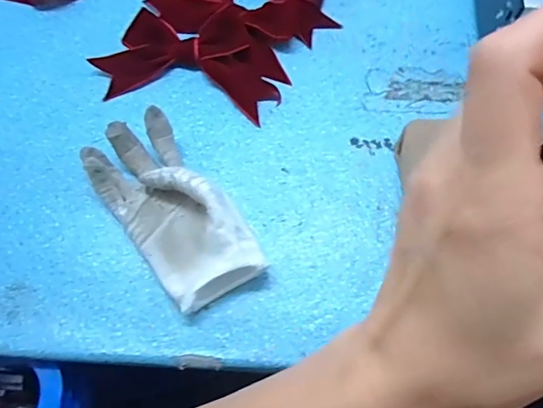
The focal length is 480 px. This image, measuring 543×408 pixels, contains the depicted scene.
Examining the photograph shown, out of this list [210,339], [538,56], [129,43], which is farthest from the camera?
[129,43]

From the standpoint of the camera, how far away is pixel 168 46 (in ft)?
1.418

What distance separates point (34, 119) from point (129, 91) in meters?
0.085

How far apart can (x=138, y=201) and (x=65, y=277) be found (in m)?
0.081

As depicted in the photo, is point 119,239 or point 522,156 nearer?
point 522,156

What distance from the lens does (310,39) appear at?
451 millimetres

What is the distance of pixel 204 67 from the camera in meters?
0.427

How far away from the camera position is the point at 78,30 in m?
0.454

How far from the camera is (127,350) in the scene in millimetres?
340

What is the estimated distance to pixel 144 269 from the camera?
36.4 centimetres

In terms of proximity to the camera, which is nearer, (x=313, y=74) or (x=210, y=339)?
(x=210, y=339)

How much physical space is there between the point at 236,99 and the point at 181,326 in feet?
0.655

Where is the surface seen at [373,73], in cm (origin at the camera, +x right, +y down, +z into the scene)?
(9.1, -11.6, 43.8)

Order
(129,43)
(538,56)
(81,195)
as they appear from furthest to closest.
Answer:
1. (129,43)
2. (81,195)
3. (538,56)

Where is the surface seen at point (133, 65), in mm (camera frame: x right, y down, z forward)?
(-124, -123, 435)

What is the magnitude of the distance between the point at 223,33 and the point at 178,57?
4.5 cm

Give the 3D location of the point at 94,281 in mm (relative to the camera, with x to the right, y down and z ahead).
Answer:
(-136, 60, 360)

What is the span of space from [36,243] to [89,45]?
0.630 feet

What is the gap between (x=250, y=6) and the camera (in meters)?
0.459

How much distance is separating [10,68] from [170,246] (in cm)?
23.4

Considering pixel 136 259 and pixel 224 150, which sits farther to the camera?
pixel 224 150

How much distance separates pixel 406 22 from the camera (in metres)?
0.460

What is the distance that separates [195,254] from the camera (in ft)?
1.167
